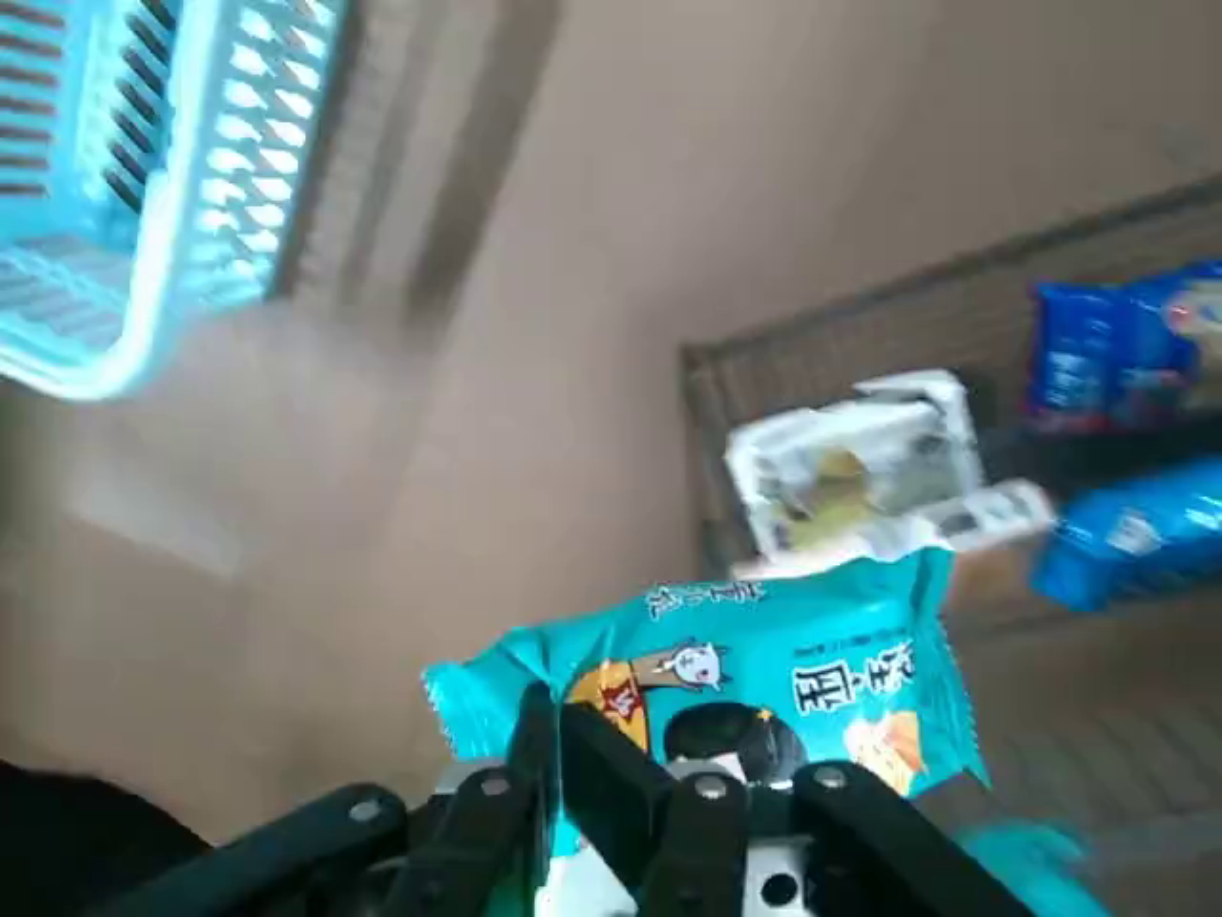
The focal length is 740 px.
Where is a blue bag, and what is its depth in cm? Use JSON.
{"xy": [1138, 535], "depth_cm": 34.1}
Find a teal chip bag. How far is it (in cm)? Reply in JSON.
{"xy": [774, 677], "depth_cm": 15.1}
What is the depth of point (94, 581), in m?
0.683
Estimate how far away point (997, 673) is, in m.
0.583
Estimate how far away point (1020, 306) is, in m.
0.499
